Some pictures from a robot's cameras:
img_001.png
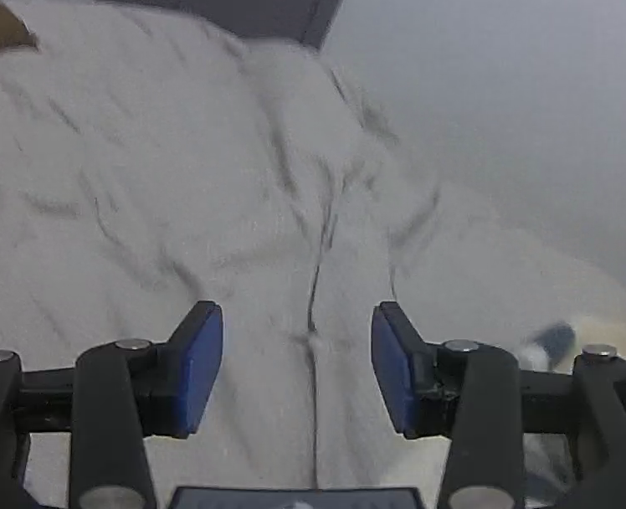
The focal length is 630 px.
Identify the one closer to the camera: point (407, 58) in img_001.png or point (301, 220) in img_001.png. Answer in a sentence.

The nearer to the camera, of point (407, 58) in img_001.png and point (301, 220) in img_001.png, is point (301, 220) in img_001.png.

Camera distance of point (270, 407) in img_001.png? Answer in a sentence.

Along the camera's viewing axis, point (270, 407) in img_001.png is 37.4 centimetres out.

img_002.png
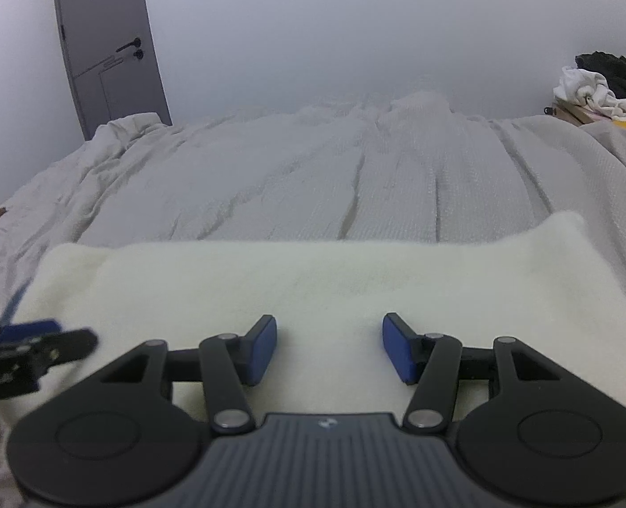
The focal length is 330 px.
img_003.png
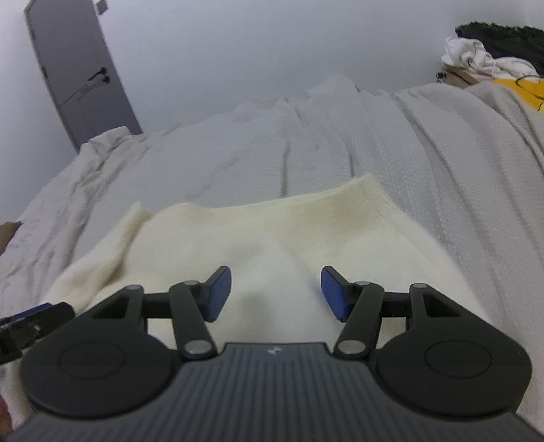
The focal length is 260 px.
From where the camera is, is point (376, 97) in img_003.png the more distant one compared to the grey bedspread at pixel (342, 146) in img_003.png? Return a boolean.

true

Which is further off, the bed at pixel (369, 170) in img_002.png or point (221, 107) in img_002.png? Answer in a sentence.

Looking at the bed at pixel (369, 170) in img_002.png and point (221, 107) in img_002.png, the one further back is point (221, 107) in img_002.png.

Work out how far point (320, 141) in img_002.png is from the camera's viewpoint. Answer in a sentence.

Relative to the camera, point (320, 141) in img_002.png sits at a depth of 49.3 centimetres.

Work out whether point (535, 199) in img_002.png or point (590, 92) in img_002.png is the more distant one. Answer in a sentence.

Of the pair point (535, 199) in img_002.png and point (590, 92) in img_002.png, the one farther out is point (590, 92) in img_002.png.

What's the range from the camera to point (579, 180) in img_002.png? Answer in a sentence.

The depth of point (579, 180) in img_002.png is 31.4 centimetres.

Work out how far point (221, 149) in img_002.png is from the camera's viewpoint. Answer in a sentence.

Point (221, 149) in img_002.png lies at roughly 53.2 centimetres from the camera.

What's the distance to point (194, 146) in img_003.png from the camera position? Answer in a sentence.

Point (194, 146) in img_003.png has a depth from the camera of 56.7 centimetres.

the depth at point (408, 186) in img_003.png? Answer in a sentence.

From the look of it, point (408, 186) in img_003.png is 28.2 centimetres from the camera.

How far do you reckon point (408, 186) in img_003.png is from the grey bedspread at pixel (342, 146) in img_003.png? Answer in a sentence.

Point (408, 186) in img_003.png and the grey bedspread at pixel (342, 146) in img_003.png sit about 13.5 centimetres from each other.

